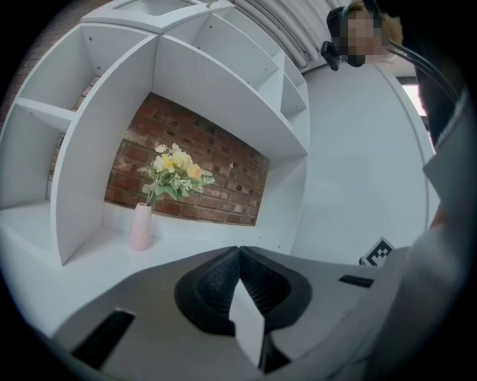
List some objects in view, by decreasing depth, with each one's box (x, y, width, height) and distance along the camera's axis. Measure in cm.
1. yellow and white flower bouquet: [138, 144, 77, 62], 25.5 cm
2. pink vase: [129, 203, 23, 48], 22.0 cm

